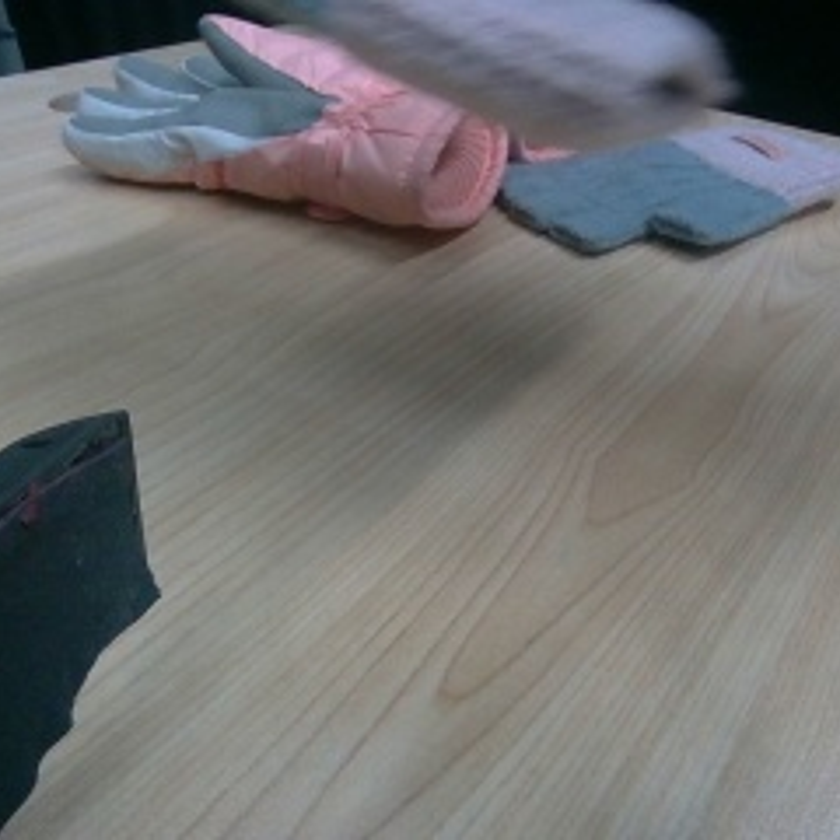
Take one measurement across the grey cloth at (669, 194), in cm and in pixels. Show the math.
Physical size ≈ 11.4 cm
Edge pixels: (502, 205), (764, 189)
Apparent size = sqrt((764 - 502)^2 + (205 - 189)^2) = 262 px
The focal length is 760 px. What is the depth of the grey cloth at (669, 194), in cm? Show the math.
Distance from the camera = focal length * physical size / apparent size = 760 * 11.4 / 262 = 33.1 cm
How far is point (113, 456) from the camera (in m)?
0.08
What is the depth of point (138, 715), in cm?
13.5
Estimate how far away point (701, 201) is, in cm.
31.5
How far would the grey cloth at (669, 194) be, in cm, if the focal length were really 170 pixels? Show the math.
Distance from the camera = focal length * physical size / apparent size = 170 * 11.4 / 262 = 7.4 cm
